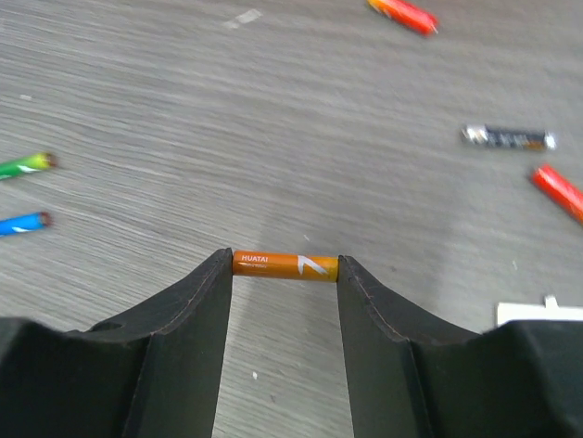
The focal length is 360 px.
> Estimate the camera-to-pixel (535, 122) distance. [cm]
~19 cm
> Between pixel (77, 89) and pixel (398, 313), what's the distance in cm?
~26 cm
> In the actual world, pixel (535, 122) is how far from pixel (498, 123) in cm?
~2 cm
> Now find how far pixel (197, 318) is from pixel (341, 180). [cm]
~13 cm
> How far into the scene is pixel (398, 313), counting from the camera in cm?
~9 cm
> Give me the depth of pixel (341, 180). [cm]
~20 cm
